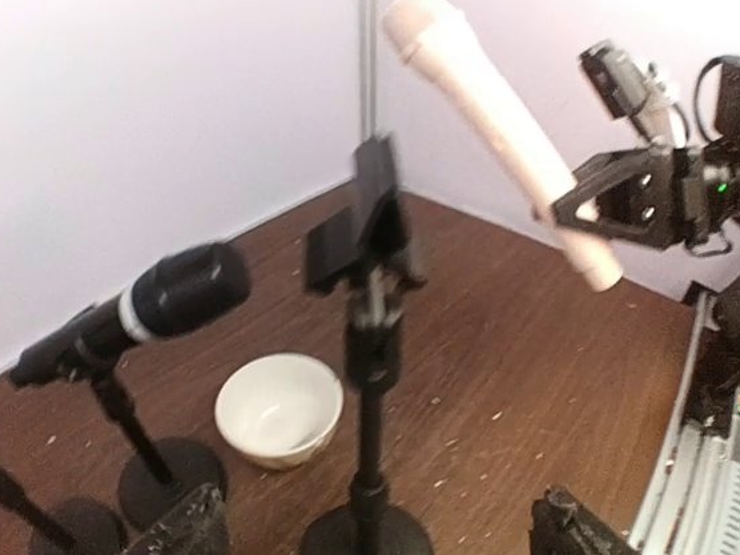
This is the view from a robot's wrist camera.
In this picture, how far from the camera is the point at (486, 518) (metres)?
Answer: That's 0.357 metres.
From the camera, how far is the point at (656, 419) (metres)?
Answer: Roughly 0.427 metres.
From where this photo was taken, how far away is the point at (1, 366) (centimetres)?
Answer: The depth is 49.7 centimetres.
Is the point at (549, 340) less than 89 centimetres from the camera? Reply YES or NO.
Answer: YES
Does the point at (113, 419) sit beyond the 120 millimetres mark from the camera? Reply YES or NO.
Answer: YES
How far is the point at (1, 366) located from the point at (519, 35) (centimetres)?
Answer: Around 96.0 centimetres, point to point.
